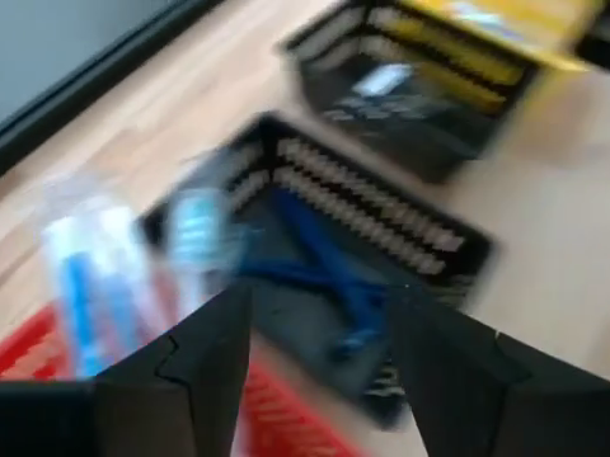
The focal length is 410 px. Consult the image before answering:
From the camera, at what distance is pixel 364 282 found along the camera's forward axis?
243 millimetres

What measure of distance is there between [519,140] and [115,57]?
323 millimetres

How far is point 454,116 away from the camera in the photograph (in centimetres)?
32.5

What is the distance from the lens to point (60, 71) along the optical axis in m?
0.319

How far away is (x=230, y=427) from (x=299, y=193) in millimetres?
200

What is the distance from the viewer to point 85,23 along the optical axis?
357 millimetres

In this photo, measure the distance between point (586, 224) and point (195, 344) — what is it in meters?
0.303

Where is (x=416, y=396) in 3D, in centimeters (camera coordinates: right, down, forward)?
(2.4, 3.6, 8.8)

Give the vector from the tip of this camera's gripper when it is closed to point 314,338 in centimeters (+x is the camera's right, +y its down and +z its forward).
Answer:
(0.1, 4.2, 12.2)

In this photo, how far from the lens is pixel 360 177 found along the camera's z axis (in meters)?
0.238

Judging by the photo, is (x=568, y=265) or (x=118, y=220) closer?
(x=118, y=220)

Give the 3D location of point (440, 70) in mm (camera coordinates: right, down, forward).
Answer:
(108, -127, 335)

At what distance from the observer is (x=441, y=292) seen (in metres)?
0.231

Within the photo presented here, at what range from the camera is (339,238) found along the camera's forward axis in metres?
0.266

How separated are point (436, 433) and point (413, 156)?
230 mm

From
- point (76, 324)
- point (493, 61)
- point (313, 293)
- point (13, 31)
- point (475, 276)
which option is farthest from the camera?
point (13, 31)

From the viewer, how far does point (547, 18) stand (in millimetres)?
369

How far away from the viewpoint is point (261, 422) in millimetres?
169

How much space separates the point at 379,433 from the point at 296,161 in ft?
0.528

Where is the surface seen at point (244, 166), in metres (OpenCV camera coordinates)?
(-0.037, -0.038, 0.250)

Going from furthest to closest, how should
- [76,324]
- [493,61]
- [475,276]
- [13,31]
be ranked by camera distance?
1. [13,31]
2. [493,61]
3. [475,276]
4. [76,324]

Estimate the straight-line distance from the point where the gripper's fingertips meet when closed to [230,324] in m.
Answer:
0.034

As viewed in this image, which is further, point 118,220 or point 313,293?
point 313,293

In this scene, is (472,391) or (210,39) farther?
(210,39)

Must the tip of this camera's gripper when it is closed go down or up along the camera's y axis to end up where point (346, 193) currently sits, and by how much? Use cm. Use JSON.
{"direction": "up", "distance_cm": 4.1}

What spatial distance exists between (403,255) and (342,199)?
50 millimetres

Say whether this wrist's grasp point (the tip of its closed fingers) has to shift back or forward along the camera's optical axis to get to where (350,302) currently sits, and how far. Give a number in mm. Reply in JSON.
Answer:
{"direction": "forward", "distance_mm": 118}
